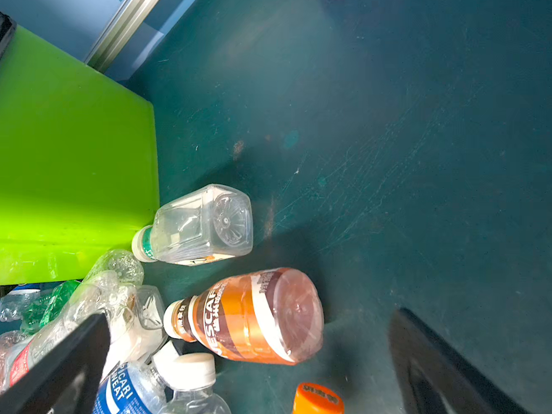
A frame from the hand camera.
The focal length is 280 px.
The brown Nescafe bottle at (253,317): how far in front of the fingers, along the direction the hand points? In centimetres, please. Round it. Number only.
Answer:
6
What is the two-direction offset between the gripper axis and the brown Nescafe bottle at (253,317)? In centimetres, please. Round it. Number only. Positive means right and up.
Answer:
[+1, -8]
